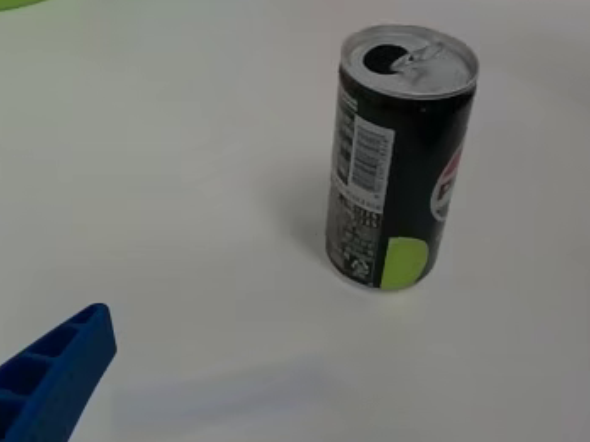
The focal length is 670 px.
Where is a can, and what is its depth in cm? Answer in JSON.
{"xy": [402, 158], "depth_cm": 24.5}
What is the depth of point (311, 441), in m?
0.232
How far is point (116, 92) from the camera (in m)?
0.391
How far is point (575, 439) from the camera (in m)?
0.242
